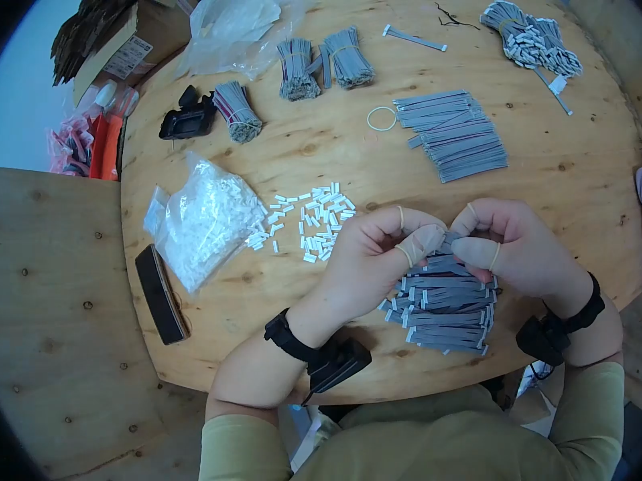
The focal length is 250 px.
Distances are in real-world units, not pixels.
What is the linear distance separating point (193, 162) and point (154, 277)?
20.3 cm

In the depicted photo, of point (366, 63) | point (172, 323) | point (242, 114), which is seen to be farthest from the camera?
point (172, 323)

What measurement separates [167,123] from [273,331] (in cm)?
37.4

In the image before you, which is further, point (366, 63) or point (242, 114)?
point (242, 114)

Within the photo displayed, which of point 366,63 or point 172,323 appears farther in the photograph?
point 172,323

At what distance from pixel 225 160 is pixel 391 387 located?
361 millimetres

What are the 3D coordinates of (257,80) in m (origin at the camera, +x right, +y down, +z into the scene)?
(-0.096, -0.231, 0.294)

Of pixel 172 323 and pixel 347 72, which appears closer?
pixel 347 72

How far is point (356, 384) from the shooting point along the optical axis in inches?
10.34

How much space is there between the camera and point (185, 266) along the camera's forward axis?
0.923 feet

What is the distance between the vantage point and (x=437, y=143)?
223mm

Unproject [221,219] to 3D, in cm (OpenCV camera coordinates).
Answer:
(-11.4, -2.4, 26.7)

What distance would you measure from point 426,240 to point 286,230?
158 mm

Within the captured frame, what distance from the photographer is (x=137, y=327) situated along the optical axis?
0.382m

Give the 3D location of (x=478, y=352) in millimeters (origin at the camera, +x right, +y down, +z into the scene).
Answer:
(177, 130, 217)

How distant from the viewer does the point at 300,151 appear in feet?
0.897

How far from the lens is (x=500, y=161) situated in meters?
0.205

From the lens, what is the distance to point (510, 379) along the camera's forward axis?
55.3 cm

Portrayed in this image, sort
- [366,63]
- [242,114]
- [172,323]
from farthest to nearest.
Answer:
1. [172,323]
2. [242,114]
3. [366,63]

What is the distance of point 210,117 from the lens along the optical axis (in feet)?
1.025

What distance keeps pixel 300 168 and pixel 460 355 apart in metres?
0.283

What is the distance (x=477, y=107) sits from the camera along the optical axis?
0.679 feet

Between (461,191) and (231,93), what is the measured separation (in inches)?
11.84
